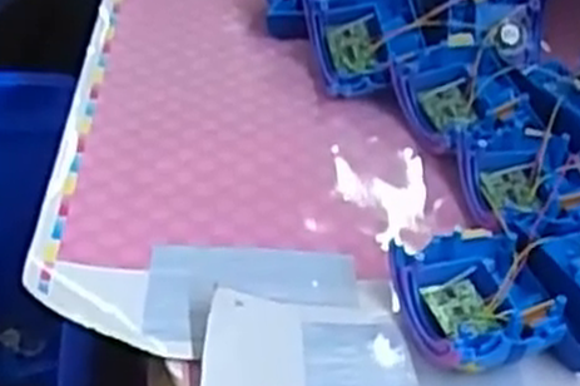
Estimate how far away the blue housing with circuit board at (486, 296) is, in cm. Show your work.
Edge pixels: (395, 302), (563, 302)
Real span ~ 8.6 cm
Span in the image = 563 - 395 = 168 px
Focal length ~ 980 px
Distance from the camera = focal length * real span / span in the image = 980 * 8.6 / 168 = 50.2 cm
